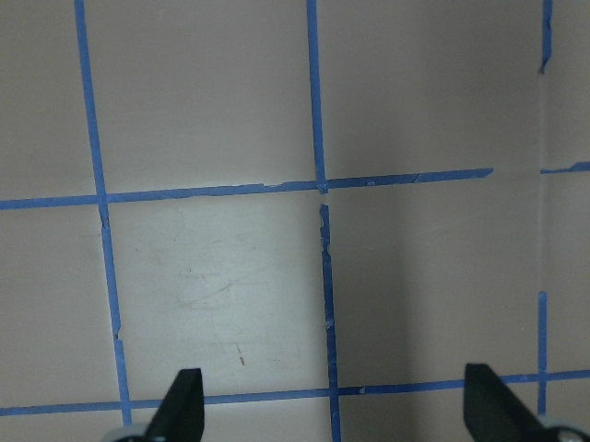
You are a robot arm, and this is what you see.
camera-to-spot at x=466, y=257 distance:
47.8 cm
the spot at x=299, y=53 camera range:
44.8 cm
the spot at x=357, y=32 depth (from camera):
44.5 cm
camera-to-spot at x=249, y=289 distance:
48.0 cm
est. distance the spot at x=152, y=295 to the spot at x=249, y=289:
10.9 cm
